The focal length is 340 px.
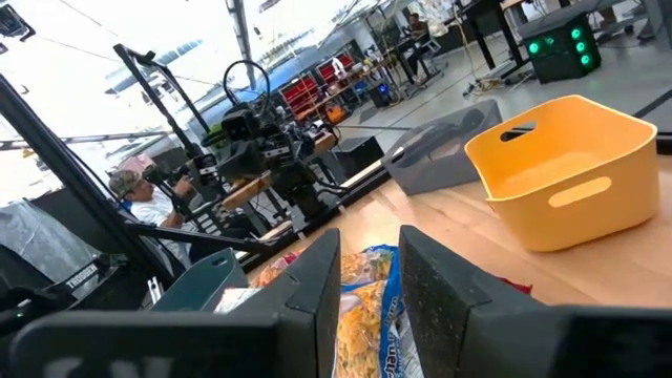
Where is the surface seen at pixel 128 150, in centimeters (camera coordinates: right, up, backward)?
(-238.8, 43.5, -394.2)

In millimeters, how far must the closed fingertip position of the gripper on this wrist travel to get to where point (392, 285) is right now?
198

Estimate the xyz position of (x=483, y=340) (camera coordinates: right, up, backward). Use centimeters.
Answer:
(2.6, -2.6, -5.8)

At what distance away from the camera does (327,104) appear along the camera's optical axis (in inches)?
188.34

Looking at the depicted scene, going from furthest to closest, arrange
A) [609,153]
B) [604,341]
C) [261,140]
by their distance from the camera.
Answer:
[261,140] → [609,153] → [604,341]

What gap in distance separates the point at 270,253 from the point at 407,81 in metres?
4.58

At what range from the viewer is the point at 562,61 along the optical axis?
10.628 ft

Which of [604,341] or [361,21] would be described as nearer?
[604,341]

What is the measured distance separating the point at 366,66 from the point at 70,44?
3.50m

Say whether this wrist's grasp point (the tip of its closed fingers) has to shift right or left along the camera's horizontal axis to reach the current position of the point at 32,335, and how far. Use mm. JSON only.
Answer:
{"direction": "left", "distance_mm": 42}

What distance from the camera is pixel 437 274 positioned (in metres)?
0.07

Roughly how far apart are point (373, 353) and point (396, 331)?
3.6 centimetres

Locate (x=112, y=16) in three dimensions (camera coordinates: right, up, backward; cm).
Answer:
(-259.1, 201.1, -395.7)

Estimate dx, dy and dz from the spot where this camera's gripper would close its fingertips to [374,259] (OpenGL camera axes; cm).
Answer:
(3.2, -5.7, -25.0)

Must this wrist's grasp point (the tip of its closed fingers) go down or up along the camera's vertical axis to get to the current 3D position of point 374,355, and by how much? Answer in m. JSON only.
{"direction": "down", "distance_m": 0.110}

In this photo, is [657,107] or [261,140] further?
[657,107]

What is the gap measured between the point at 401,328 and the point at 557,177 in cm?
28.7

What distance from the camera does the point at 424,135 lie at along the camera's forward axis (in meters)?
0.73

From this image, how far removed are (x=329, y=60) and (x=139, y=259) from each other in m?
4.43

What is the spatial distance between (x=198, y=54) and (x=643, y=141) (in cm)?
493.0

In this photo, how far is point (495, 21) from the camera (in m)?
4.11

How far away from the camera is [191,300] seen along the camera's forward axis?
2.258 feet

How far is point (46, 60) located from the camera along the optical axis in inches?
137.69

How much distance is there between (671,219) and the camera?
28.9 centimetres

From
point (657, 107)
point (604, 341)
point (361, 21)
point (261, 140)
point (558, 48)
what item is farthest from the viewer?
point (361, 21)

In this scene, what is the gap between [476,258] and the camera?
1.244 ft

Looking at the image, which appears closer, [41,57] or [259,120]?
[259,120]
